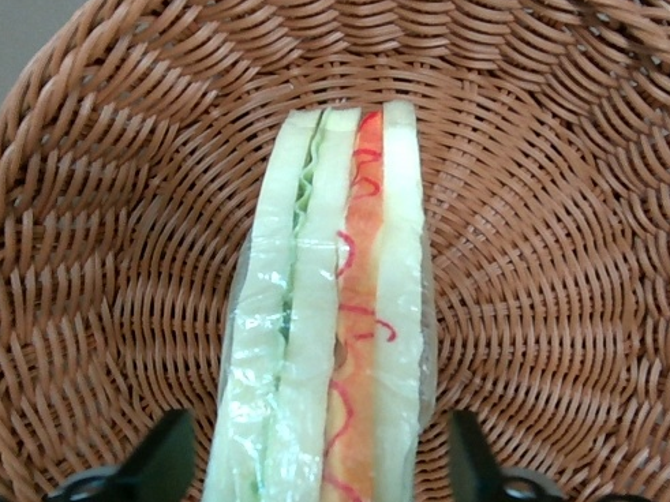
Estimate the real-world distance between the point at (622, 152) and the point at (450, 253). Approx. 7.5 cm.
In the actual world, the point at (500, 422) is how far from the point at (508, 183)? Approx. 10.2 cm.
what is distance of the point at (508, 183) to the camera Approx. 20.7 cm.
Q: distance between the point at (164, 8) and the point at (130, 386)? Approx. 15.1 cm.
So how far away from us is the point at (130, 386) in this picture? Approx. 23.0 cm.
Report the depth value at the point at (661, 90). Approx. 16.6 cm.
